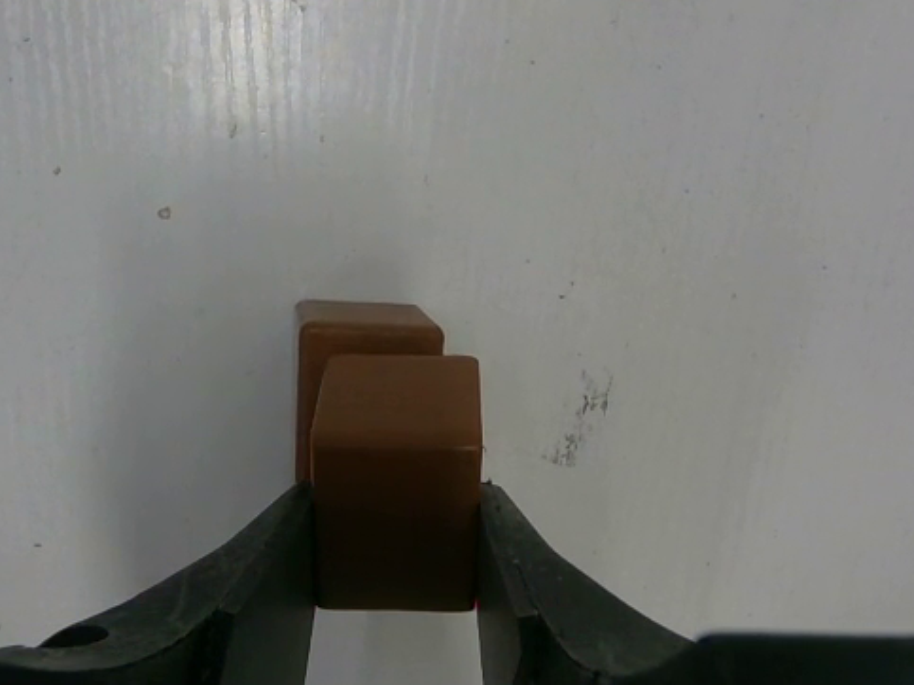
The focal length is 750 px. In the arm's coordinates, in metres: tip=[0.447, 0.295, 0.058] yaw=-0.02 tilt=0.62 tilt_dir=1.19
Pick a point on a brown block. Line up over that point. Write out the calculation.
Brown block: at (398, 419)
Where the gripper would land: (396, 500)
Gap right in the image ≈ -0.002 m
Gap up in the image ≈ 0.021 m
Image right, in the arm's axes = (cos(yaw), sin(yaw)) = (cos(-0.02), sin(-0.02)) = (1.000, -0.020)
Image up, in the arm's axes = (-sin(yaw), cos(yaw)) = (0.020, 1.000)
Move = gap right * image right + gap up * image up = -0.002 * (1.000, -0.020) + 0.021 * (0.020, 1.000) = (-0.002, 0.021) m
Goal = tip + move = (0.447, 0.295) + (-0.002, 0.021) = (0.445, 0.316) m
Length of the move = sqrt((-0.002)^2 + 0.021^2) = 0.021 m
Already lined up (within 0.02 m)? 0.021 >= 0.02, so no
